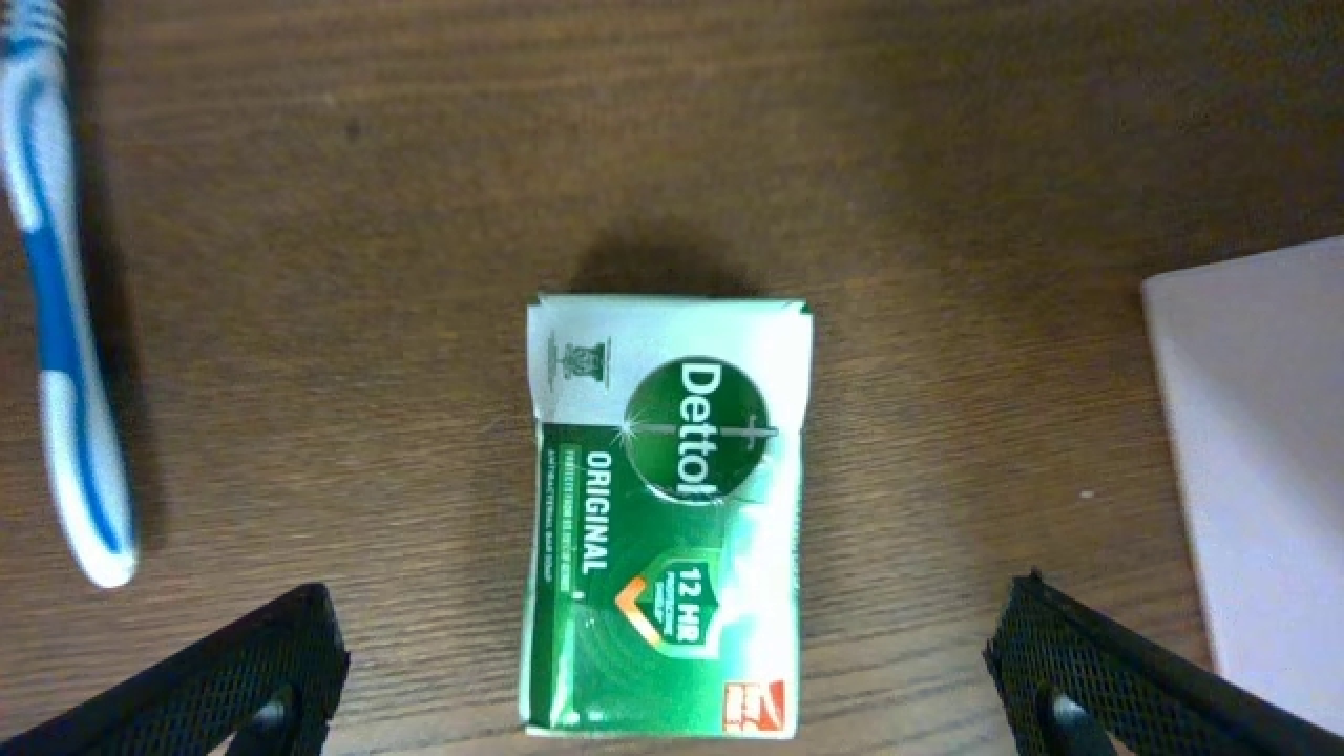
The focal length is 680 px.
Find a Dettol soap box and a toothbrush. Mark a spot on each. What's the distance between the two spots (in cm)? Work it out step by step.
Dettol soap box: pixel (668, 376), depth ≈ 12.9 cm
Toothbrush: pixel (87, 473), depth ≈ 14.7 cm
Offset in the image plane ≈ 12.9 cm
Depth offset = 14.7 - 12.9 = 1.8 cm
Total distance = √(offset in the image plane² + depth offset²) = √(12.9² + 1.8²) = 13.0 cm
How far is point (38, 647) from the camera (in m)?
0.16
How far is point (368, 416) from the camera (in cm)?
15.9
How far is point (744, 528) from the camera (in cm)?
12.9
